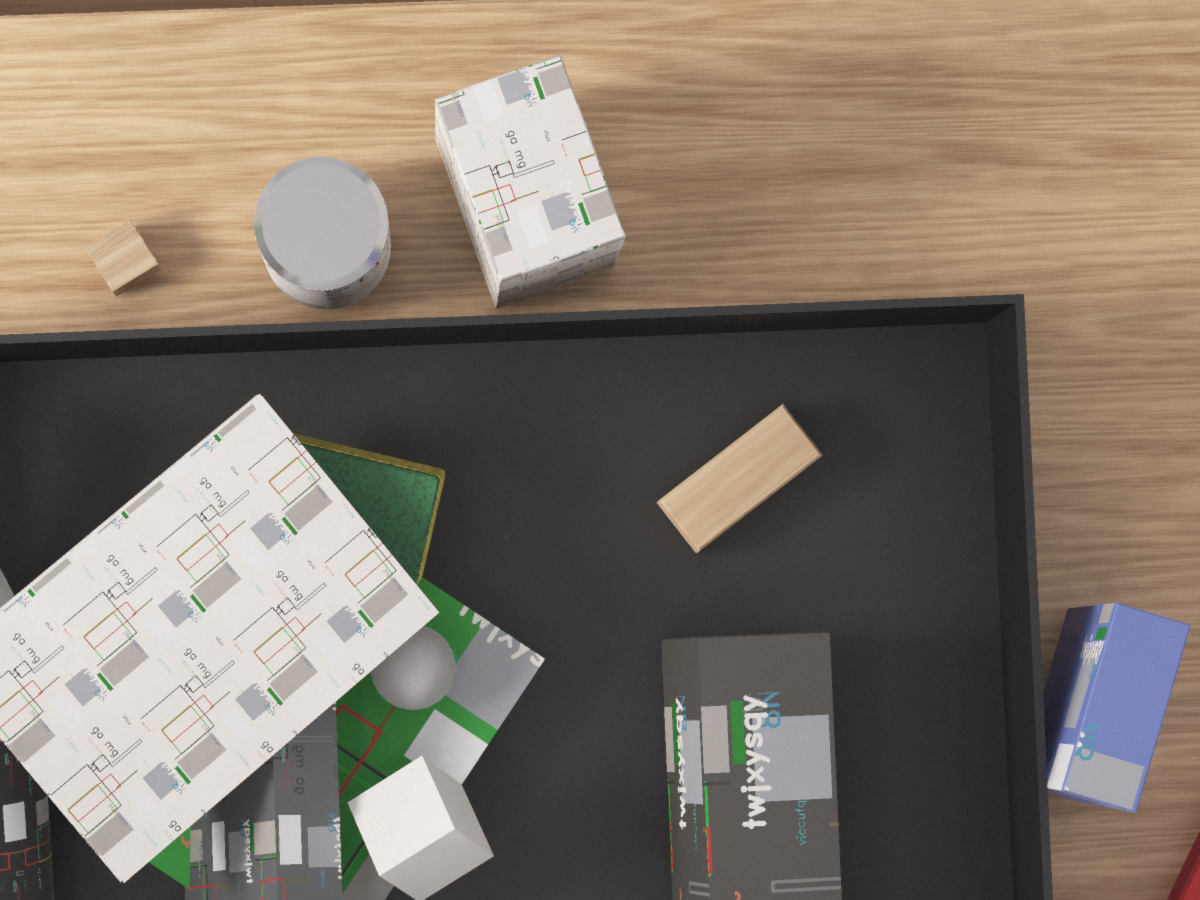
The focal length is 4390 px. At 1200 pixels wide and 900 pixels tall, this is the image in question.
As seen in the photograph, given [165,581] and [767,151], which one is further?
[767,151]

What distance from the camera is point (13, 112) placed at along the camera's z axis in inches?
89.76

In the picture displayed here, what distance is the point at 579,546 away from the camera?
7.466 feet

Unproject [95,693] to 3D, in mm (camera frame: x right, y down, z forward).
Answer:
(-245, 118, 2135)

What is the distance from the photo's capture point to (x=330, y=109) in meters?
2.286

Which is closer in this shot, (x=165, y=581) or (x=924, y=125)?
(x=165, y=581)

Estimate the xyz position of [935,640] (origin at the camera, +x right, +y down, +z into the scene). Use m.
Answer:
(0.174, 0.099, 2.280)

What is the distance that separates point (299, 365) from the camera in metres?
2.275

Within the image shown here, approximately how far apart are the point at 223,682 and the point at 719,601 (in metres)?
0.279

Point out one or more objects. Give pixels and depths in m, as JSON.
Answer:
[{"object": "box", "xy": [528, 181], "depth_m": 2.124}]

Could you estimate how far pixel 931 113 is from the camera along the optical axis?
229.7 cm

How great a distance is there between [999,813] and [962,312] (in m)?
0.266

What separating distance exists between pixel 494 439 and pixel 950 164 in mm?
279

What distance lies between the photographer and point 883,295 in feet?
7.518

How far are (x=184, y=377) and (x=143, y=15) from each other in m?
0.190

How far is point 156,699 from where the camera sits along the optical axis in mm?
2142

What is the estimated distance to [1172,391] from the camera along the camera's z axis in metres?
2.294
